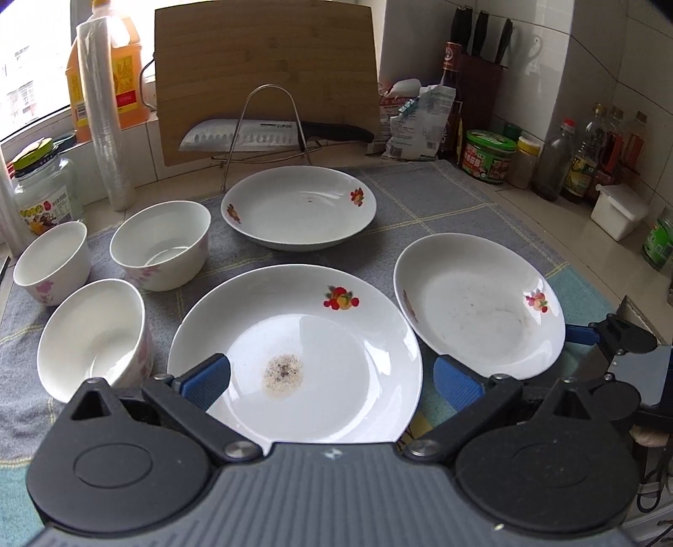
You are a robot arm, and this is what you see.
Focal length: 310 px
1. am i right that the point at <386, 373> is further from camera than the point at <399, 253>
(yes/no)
no
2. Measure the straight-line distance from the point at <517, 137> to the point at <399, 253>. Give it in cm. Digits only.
42.0
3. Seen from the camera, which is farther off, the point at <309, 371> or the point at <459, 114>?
point at <459, 114>
